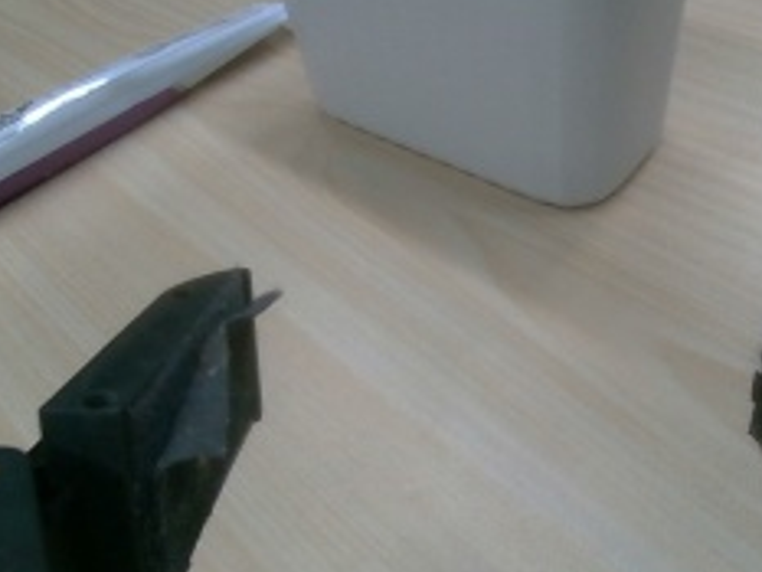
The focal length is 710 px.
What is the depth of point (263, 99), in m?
0.322
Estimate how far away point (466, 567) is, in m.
0.176
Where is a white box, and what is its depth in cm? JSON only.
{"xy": [482, 8], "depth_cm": 21.6}
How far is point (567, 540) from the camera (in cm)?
17.8
